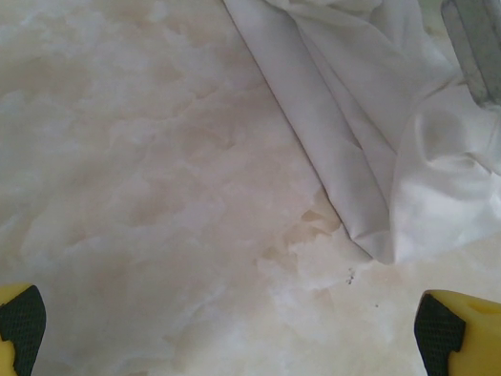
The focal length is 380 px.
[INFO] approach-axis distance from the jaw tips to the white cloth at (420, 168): 0.098 meters.
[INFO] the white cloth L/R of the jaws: Right.
